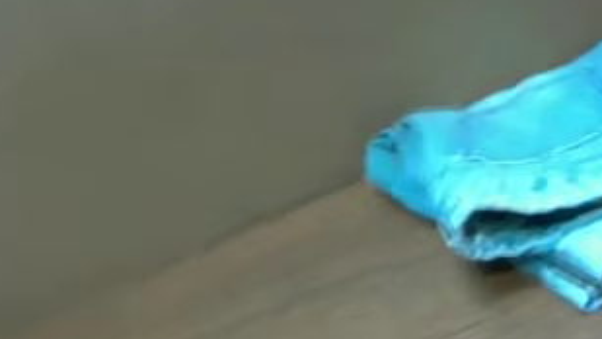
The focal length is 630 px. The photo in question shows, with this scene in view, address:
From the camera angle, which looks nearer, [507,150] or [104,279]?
[507,150]

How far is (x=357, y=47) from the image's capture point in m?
0.583

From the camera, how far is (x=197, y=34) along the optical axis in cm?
56.7

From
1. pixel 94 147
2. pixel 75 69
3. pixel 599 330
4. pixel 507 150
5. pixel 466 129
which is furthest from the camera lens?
pixel 94 147

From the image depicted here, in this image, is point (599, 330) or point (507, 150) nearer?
point (599, 330)

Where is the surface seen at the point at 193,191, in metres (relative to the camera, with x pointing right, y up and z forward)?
(-0.111, -0.023, 0.643)

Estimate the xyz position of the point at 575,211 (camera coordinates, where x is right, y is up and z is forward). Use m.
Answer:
(0.165, -0.025, 0.391)

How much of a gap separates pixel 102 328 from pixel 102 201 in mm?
128

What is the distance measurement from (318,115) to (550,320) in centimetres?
30.5

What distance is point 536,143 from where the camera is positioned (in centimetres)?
48.6

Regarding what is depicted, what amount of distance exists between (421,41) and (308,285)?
245mm

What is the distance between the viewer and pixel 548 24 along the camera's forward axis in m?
0.581

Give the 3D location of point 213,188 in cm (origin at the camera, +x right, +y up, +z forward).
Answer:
(-9.0, -1.9, 64.1)

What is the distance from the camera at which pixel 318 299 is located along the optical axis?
0.490 metres

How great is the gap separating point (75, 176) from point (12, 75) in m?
0.117

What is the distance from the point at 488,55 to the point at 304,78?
0.556 feet

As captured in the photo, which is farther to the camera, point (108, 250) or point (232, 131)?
point (108, 250)

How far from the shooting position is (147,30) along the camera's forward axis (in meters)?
0.562

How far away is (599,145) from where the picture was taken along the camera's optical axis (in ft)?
1.417

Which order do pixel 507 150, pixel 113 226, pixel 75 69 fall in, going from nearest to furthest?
1. pixel 507 150
2. pixel 75 69
3. pixel 113 226

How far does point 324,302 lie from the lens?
482 mm

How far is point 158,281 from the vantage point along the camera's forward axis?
644 mm

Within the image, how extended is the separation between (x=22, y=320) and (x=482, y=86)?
0.560 metres
